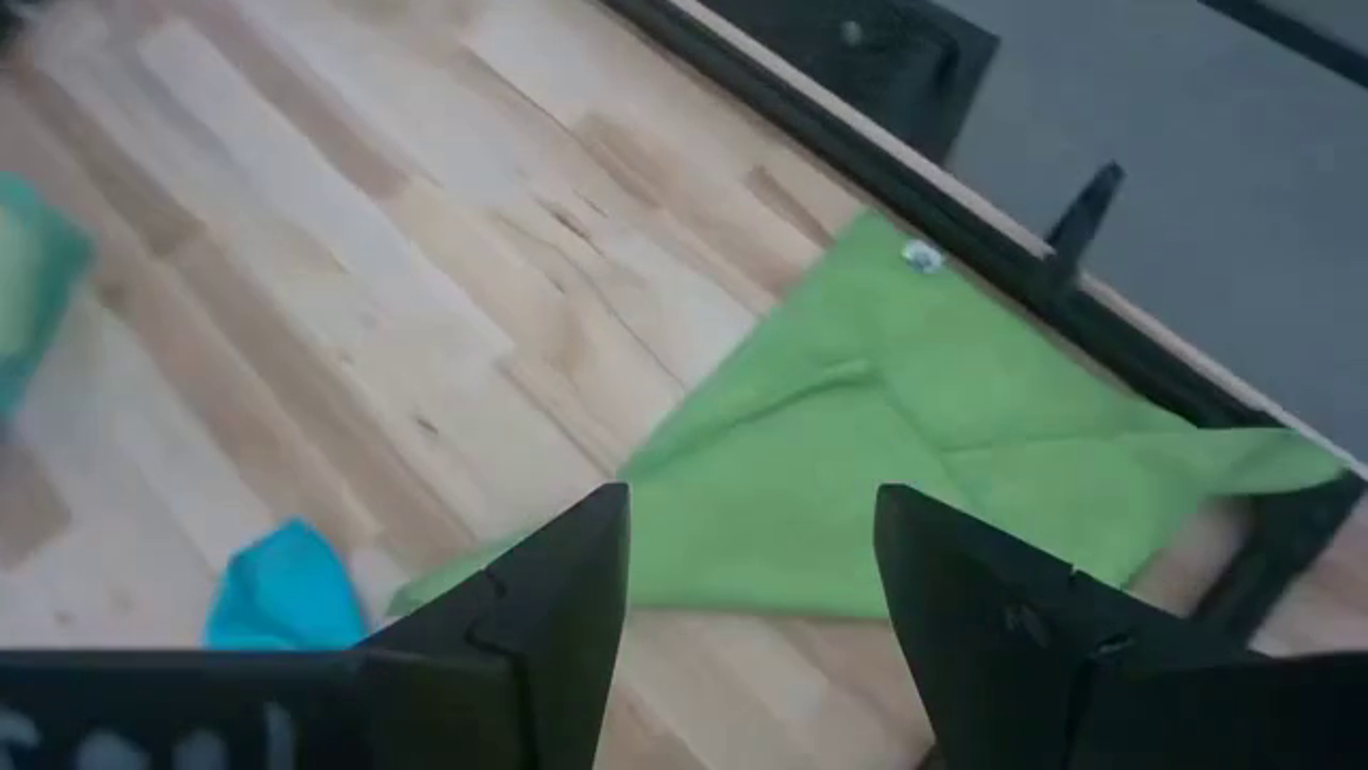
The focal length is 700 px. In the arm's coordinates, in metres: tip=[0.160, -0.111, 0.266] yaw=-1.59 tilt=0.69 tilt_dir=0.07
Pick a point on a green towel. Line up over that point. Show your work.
Green towel: pixel (890, 383)
Spot straight below the gripper: (741, 589)
Offset right in the picture: about 0.089 m
Offset up in the picture: about 0.115 m
Picture right, in the arm's axes = (cos(yaw), sin(yaw)) = (cos(-1.59), sin(-1.59)) = (-0.019, -1.000)
Picture up, in the arm's axes = (-sin(yaw), cos(yaw)) = (1.000, -0.019)
Move = offset right * picture right + offset up * picture up = 0.089 * (-0.019, -1.000) + 0.115 * (1.000, -0.019) = (0.113, -0.091) m
New position = tip + move = (0.160, -0.111) + (0.113, -0.091) = (0.273, -0.202) m
Distance to move = sqrt(0.113^2 + (-0.091)^2) = 0.145 m
Already lined up (within 0.02 m)? 0.145 >= 0.02, so no
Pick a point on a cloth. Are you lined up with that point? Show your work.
Cloth: pixel (287, 608)
Spot straight below the gripper: (741, 589)
Offset right in the picture: about -0.251 m
Offset up in the picture: about -0.011 m
Picture right, in the arm's axes = (cos(yaw), sin(yaw)) = (cos(-1.59), sin(-1.59)) = (-0.019, -1.000)
Picture up, in the arm's axes = (-sin(yaw), cos(yaw)) = (1.000, -0.019)
Move = offset right * picture right + offset up * picture up = -0.251 * (-0.019, -1.000) + (-0.011) * (1.000, -0.019) = (-0.006, 0.251) m
New position = tip + move = (0.160, -0.111) + (-0.006, 0.251) = (0.154, 0.140) m
Distance to move = sqrt((-0.006)^2 + 0.251^2) = 0.251 m
Lined up (within 0.02 m)? 0.251 >= 0.02, so no
